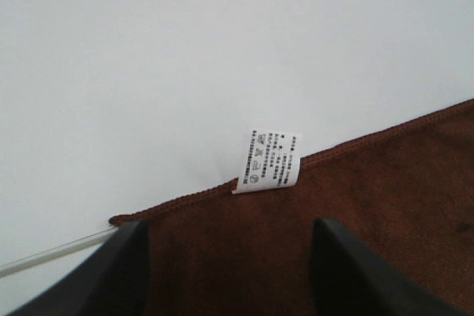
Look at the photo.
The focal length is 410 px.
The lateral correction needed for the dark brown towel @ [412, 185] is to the right.
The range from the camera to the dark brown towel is 20.7 cm.
